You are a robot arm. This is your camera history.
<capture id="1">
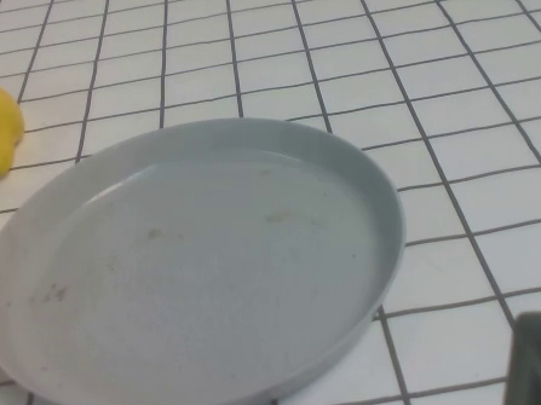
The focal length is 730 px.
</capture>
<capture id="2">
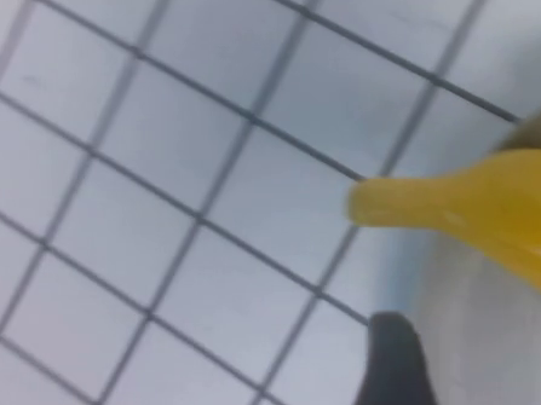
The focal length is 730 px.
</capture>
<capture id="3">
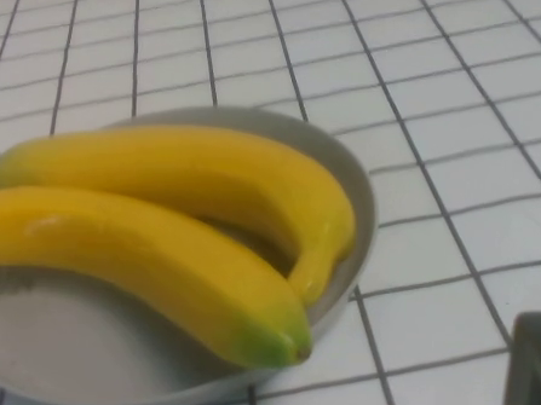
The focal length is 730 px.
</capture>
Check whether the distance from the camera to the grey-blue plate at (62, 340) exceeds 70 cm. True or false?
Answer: False
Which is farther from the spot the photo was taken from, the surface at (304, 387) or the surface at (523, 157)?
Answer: surface at (523, 157)
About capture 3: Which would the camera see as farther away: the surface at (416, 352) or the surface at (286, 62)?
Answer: surface at (286, 62)
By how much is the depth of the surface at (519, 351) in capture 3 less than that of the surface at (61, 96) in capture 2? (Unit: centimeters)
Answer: 15.9
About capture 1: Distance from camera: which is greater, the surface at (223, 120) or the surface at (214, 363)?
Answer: surface at (223, 120)
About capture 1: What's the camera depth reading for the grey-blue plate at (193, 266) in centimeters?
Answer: 34.1
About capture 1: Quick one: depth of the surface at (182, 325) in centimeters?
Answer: 31.3
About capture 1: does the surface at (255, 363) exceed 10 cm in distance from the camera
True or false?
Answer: True
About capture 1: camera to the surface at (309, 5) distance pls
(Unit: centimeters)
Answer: 54.4
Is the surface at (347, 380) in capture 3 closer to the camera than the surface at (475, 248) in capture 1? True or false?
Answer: True
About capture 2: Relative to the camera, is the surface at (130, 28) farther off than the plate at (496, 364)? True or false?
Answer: True
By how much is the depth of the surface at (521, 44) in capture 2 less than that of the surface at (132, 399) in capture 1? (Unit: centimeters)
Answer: 6.0
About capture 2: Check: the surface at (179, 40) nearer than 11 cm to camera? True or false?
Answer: False
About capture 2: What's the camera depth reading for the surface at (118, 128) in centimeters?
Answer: 26.6
